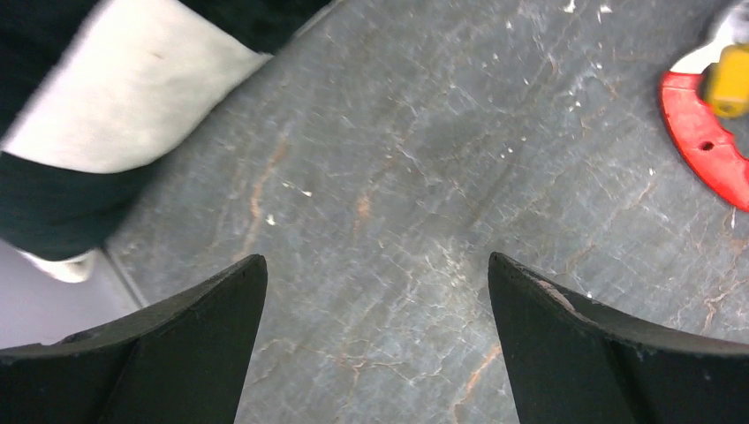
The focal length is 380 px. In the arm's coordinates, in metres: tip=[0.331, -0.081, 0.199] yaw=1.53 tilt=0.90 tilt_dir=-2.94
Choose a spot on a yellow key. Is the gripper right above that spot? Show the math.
Yellow key: pixel (726, 94)
Going straight down, the gripper lands at: (440, 229)
Gap right in the image: about 0.196 m
Gap up in the image: about 0.095 m
Image right, in the arm's axes = (cos(yaw), sin(yaw)) = (cos(1.53), sin(1.53)) = (0.041, 0.999)
Image up, in the arm's axes = (-sin(yaw), cos(yaw)) = (-0.999, 0.041)
Move = gap right * image right + gap up * image up = 0.196 * (0.041, 0.999) + 0.095 * (-0.999, 0.041) = (-0.087, 0.200) m
New position = tip + move = (0.331, -0.081) + (-0.087, 0.200) = (0.244, 0.119) m
Length of the move = sqrt((-0.087)^2 + 0.200^2) = 0.218 m
Lined up (within 0.02 m)? 0.218 >= 0.02, so no
